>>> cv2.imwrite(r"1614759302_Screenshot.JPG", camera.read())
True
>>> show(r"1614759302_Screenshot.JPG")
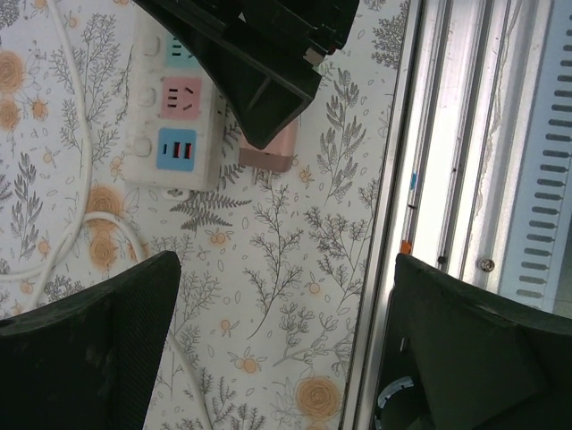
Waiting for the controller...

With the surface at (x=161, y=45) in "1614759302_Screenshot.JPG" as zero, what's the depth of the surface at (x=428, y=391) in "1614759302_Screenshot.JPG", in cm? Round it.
-17

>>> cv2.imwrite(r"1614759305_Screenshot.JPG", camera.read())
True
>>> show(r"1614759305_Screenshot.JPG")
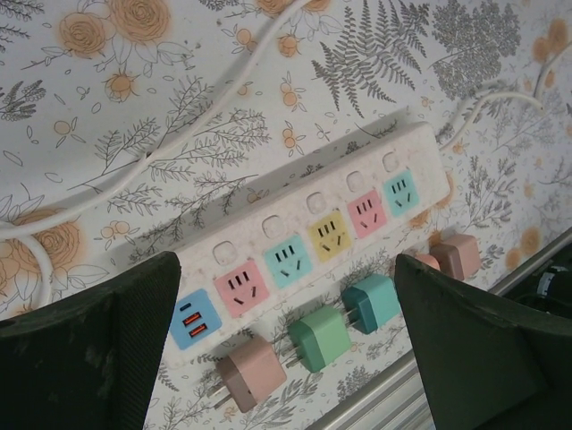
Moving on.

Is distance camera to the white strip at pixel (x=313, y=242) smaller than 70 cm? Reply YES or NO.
YES.

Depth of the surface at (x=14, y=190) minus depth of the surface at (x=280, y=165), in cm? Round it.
-8

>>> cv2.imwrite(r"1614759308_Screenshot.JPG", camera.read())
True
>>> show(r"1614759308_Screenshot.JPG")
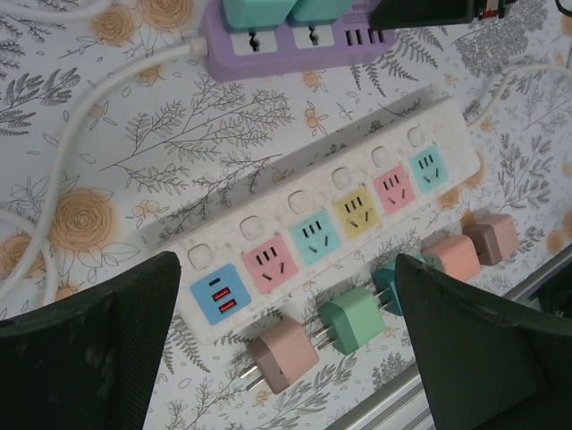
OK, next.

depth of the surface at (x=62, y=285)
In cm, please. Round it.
24

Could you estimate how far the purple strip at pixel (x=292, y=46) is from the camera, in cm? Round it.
26

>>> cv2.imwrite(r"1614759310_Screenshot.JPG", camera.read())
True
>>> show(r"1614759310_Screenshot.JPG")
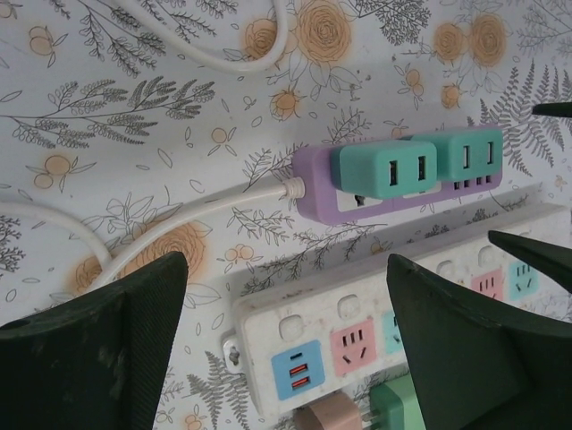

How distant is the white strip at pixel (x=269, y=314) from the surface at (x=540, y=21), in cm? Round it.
33

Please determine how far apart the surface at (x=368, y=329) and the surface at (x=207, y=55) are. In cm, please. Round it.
20

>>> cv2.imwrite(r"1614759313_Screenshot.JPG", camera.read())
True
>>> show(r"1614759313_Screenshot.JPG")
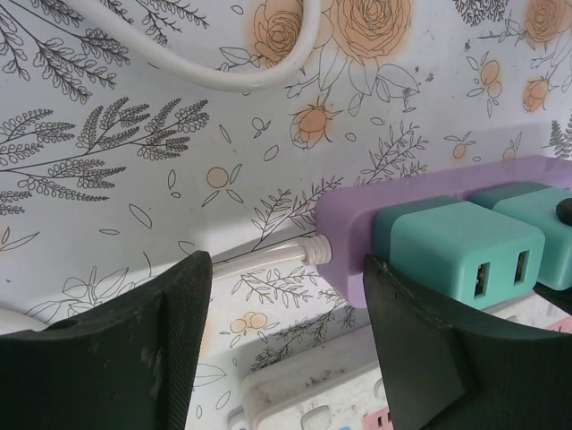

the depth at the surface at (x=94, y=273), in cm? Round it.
14

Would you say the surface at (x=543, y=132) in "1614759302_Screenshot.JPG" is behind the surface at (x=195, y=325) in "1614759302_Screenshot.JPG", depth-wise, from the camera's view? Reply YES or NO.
NO.

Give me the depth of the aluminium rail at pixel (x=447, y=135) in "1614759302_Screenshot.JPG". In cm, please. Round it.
28

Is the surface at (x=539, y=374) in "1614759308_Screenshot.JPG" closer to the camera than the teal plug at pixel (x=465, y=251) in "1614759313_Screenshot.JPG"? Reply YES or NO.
YES.

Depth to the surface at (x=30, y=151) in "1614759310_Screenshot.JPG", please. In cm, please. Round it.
18

